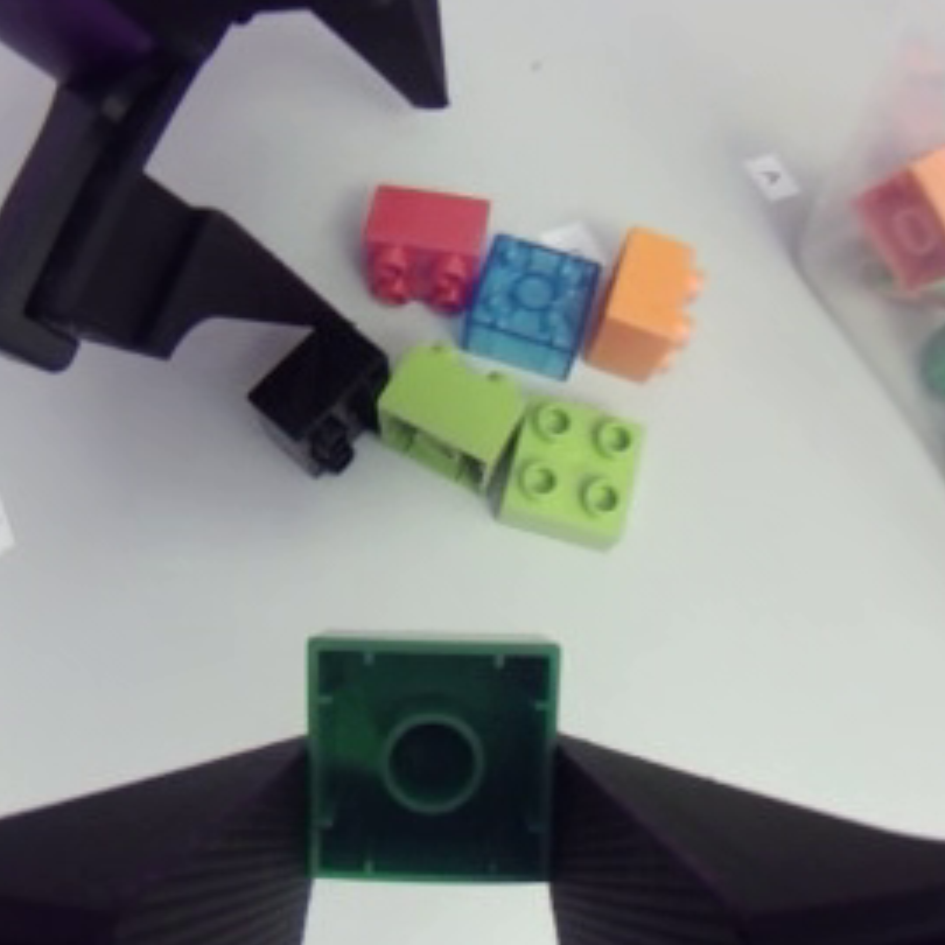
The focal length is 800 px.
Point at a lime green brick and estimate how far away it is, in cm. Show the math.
Pixel: (453, 407)
Opposite edges: (387, 385), (510, 443)
Size in pixels = √((510 − 387)² + (443 − 385)²) = 136 px
Actual size ≈ 3.3 cm
Depth = focal length × actual size ÷ size in pixels = 800 × 3.3 ÷ 136 = 19.4 cm
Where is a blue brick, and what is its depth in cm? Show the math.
Pixel: (537, 281)
Opposite edges: (481, 291), (585, 323)
Size in pixels = √((585 − 481)² + (323 − 291)²) = 109 px
Actual size ≈ 2.9 cm
Depth = focal length × actual size ÷ size in pixels = 800 × 2.9 ÷ 109 = 21.3 cm
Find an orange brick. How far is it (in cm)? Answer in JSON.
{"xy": [638, 334], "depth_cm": 19.8}
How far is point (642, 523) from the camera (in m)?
0.215
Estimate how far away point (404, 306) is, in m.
0.224
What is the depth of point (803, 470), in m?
0.219
